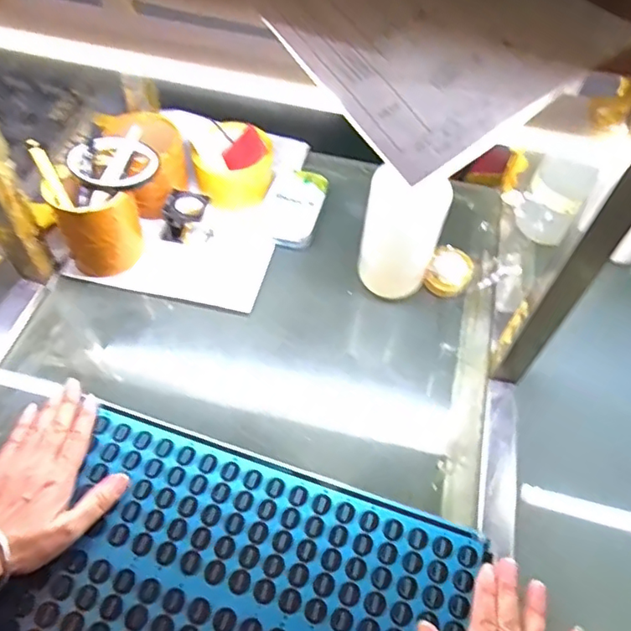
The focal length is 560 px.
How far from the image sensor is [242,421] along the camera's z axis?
525mm

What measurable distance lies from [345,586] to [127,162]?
0.44 metres

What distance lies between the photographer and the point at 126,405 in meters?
0.52

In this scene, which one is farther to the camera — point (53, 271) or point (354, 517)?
point (53, 271)

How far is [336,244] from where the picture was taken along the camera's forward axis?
0.66m

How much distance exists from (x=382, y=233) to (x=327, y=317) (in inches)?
4.44

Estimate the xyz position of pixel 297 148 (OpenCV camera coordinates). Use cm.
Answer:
(-2.5, -22.5, 75.9)

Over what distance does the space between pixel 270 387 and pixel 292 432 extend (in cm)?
6.7

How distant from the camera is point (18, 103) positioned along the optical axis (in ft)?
2.53

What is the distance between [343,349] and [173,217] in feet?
0.79

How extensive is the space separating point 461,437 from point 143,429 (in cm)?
30.0

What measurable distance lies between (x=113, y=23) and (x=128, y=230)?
19.7 centimetres

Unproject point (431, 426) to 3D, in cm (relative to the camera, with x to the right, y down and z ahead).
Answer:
(11.4, 10.9, 55.2)

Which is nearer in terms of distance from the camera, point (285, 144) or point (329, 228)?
point (329, 228)

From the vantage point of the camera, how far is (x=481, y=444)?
0.53m

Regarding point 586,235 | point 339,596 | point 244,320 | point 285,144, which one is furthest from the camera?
point 285,144

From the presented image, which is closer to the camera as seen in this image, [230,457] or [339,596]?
[339,596]

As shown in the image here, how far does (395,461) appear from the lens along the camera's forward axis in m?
0.53

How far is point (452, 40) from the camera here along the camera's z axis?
34.2 cm

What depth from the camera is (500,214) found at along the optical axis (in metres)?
0.71

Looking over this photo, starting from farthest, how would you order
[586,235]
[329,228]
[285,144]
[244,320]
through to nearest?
[285,144]
[329,228]
[244,320]
[586,235]

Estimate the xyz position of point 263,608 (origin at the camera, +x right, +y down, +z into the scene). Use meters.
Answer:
(-0.041, 0.229, 0.439)

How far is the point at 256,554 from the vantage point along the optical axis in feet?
1.51
